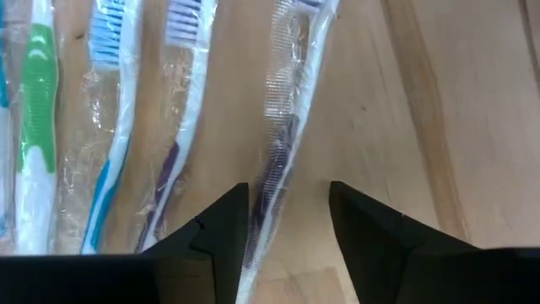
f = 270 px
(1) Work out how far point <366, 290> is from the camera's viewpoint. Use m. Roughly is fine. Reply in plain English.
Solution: The depth of point <366, 290> is 0.08 metres.
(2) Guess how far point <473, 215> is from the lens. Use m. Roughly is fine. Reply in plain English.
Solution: From where the picture was taken, point <473, 215> is about 0.11 metres away.
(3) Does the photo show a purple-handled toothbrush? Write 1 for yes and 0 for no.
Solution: 1
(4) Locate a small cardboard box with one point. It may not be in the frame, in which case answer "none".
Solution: none
